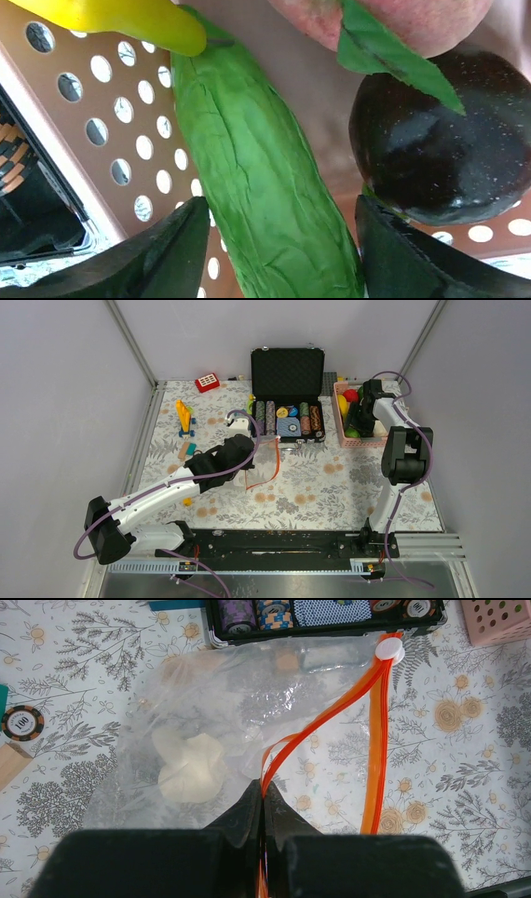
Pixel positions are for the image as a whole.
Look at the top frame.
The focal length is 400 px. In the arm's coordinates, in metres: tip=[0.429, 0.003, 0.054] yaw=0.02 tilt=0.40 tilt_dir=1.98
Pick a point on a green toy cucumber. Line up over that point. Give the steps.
Green toy cucumber: pixel (258, 157)
Where the gripper would land: (282, 202)
Offset right in the picture ≈ -0.007 m
Offset up in the picture ≈ 0.024 m
Picture right, in the arm's axes = (cos(yaw), sin(yaw)) = (cos(0.02), sin(0.02)) = (1.000, 0.020)
Picture up, in the arm's axes = (-sin(yaw), cos(yaw)) = (-0.020, 1.000)
Move = offset right * picture right + offset up * picture up = -0.007 * (1.000, 0.020) + 0.024 * (-0.020, 1.000) = (-0.007, 0.024) m
Target = tip + move = (0.429, 0.003) + (-0.007, 0.024) = (0.422, 0.027) m
Distance to move = sqrt((-0.007)^2 + 0.024^2) = 0.025 m
Lined up already (within 0.02 m)? 0.025 >= 0.02, so no
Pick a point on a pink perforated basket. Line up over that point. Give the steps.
Pink perforated basket: pixel (100, 120)
Where the gripper would land: (282, 202)
Offset right in the picture ≈ -0.054 m
Offset up in the picture ≈ 0.037 m
Picture right, in the arm's axes = (cos(yaw), sin(yaw)) = (cos(0.02), sin(0.02)) = (1.000, 0.020)
Picture up, in the arm's axes = (-sin(yaw), cos(yaw)) = (-0.020, 1.000)
Move = offset right * picture right + offset up * picture up = -0.054 * (1.000, 0.020) + 0.037 * (-0.020, 1.000) = (-0.055, 0.036) m
Target = tip + move = (0.429, 0.003) + (-0.055, 0.036) = (0.374, 0.039) m
Distance to move = sqrt((-0.055)^2 + 0.036^2) = 0.066 m
Lined up already (within 0.02 m)? 0.066 >= 0.02, so no
